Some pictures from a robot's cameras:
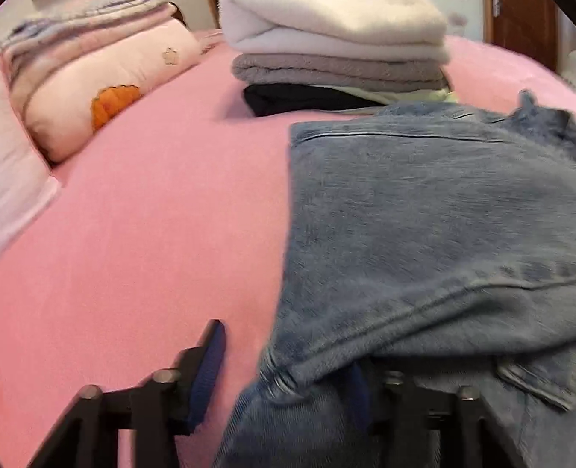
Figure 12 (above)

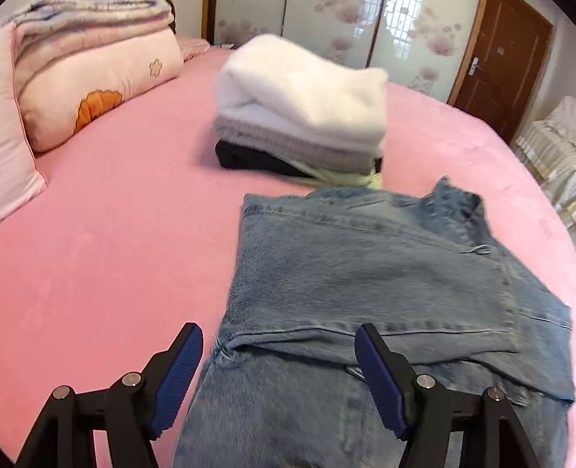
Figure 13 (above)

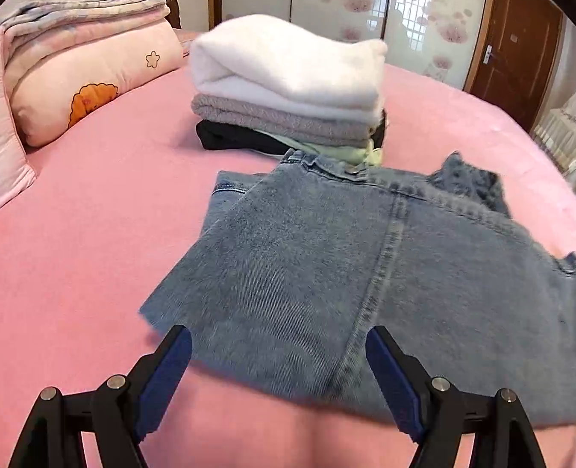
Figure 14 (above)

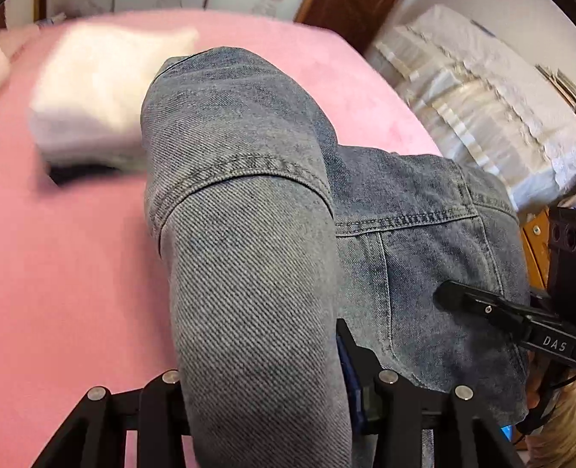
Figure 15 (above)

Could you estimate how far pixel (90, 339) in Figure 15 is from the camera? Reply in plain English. Pixel (90, 339) in Figure 15 sits 22.8 cm from the camera.
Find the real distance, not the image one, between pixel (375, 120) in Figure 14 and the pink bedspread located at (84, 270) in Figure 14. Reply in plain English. The actual distance between pixel (375, 120) in Figure 14 and the pink bedspread located at (84, 270) in Figure 14 is close to 35.3 cm.
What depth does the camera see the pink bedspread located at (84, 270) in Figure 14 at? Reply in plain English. Looking through the camera, the pink bedspread located at (84, 270) in Figure 14 is about 19.2 cm away.
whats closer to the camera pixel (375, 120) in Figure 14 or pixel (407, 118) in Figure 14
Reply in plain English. Between pixel (375, 120) in Figure 14 and pixel (407, 118) in Figure 14, the lens is nearest to pixel (375, 120) in Figure 14.
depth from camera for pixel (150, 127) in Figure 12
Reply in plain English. In camera coordinates, pixel (150, 127) in Figure 12 has a depth of 34.4 cm.
